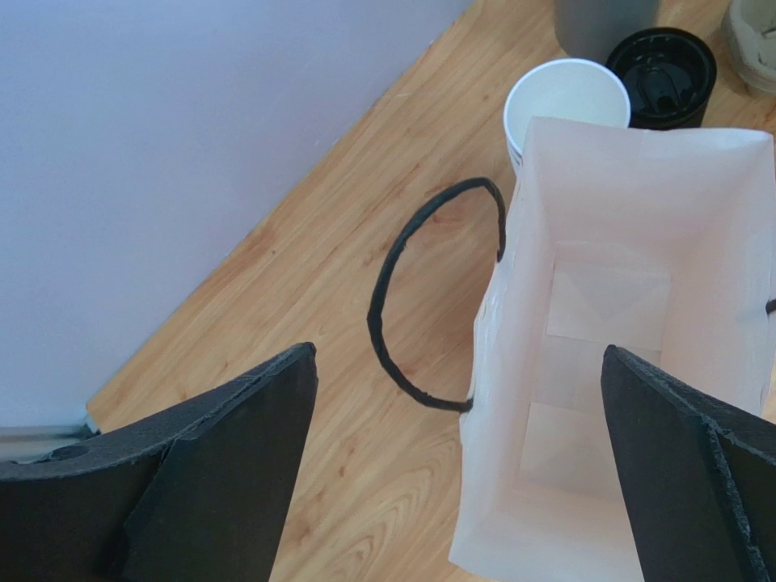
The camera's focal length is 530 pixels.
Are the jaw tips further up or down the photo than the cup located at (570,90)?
down
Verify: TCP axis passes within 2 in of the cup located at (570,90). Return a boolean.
false
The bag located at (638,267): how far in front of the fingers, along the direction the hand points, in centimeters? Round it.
26
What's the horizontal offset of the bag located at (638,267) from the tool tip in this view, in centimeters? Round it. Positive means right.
+16
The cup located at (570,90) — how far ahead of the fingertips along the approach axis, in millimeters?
279
